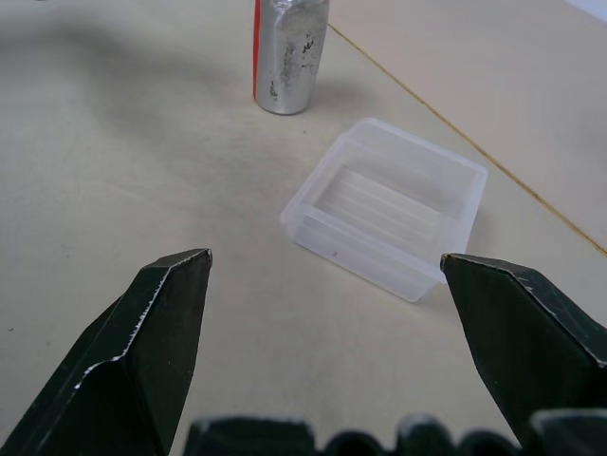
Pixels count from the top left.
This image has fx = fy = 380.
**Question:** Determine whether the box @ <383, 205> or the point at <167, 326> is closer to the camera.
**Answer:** The point at <167, 326>

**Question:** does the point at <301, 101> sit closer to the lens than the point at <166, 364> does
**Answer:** Nope

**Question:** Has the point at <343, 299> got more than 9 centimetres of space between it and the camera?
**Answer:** Yep

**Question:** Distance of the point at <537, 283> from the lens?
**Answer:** ~7.0 centimetres

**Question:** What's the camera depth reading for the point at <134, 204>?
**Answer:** ~24.8 centimetres

